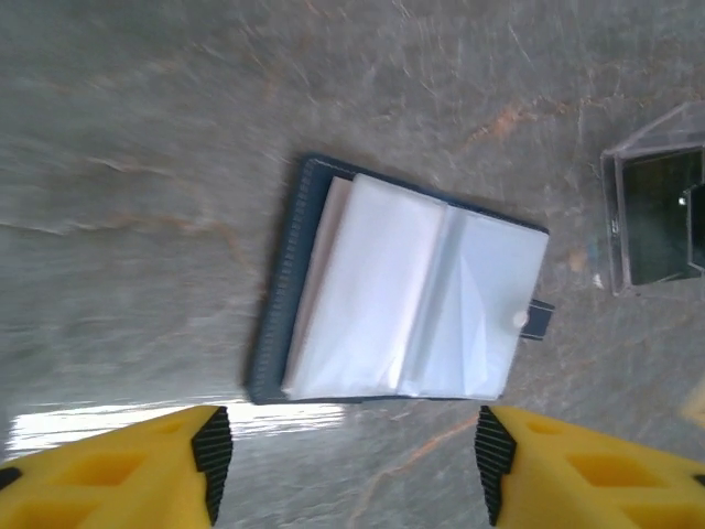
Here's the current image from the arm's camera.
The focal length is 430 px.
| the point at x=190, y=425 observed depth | 7.8 centimeters |
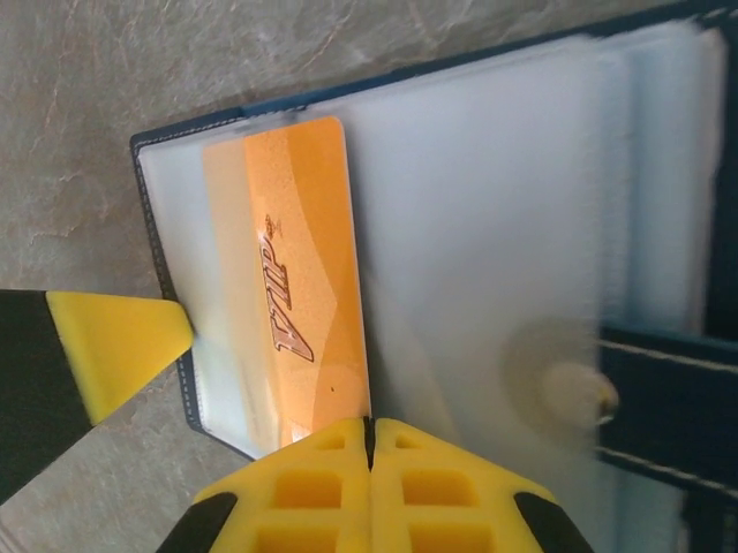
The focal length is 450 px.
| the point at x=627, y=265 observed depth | 6.7 centimeters |
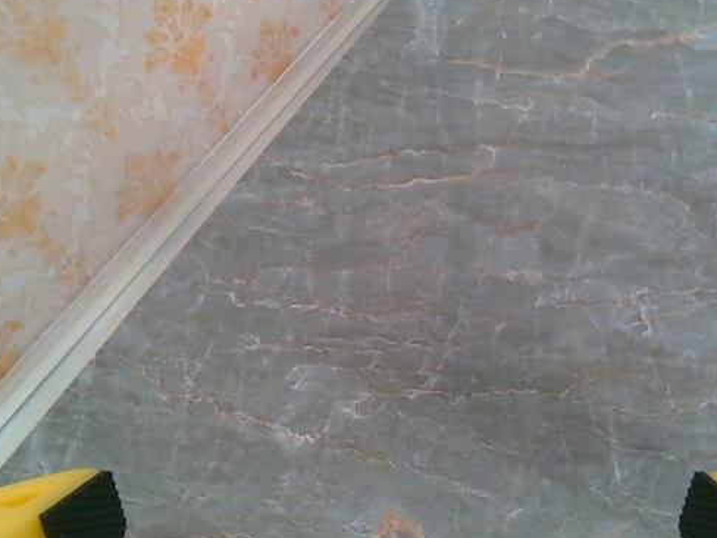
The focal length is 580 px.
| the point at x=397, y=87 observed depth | 35.5 centimeters |
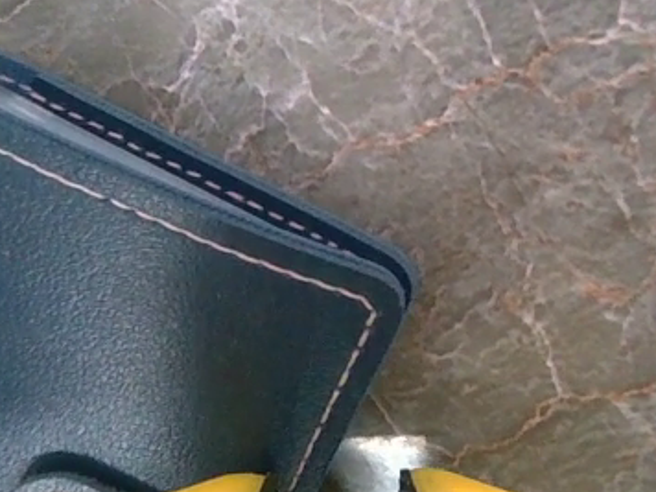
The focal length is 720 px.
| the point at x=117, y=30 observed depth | 9.4 centimeters |
